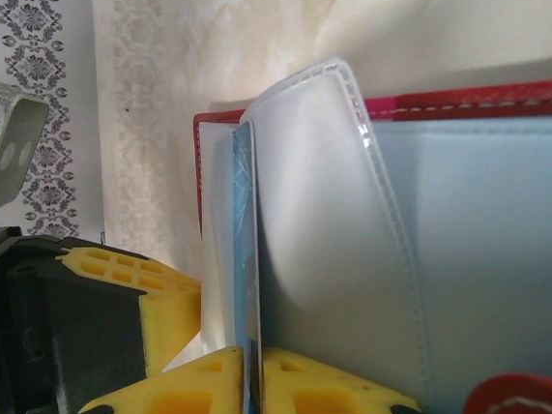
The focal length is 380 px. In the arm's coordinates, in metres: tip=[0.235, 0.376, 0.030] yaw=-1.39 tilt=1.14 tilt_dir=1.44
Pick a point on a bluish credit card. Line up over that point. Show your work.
Bluish credit card: at (245, 228)
Going straight down, the gripper lands at: (296, 354)
Offset right in the picture ≈ -0.021 m
Offset up in the picture ≈ 0.029 m
Picture right, in the arm's axes = (cos(yaw), sin(yaw)) = (cos(-1.39), sin(-1.39)) = (0.180, -0.984)
Picture up, in the arm's axes = (-sin(yaw), cos(yaw)) = (0.984, 0.180)
Move = offset right * picture right + offset up * picture up = -0.021 * (0.180, -0.984) + 0.029 * (0.984, 0.180) = (0.025, 0.026) m
New position = tip + move = (0.235, 0.376) + (0.025, 0.026) = (0.260, 0.402) m
Length of the move = sqrt(0.025^2 + 0.026^2) = 0.036 m
Lined up to begin with (within 0.02 m)? 0.036 >= 0.02, so no
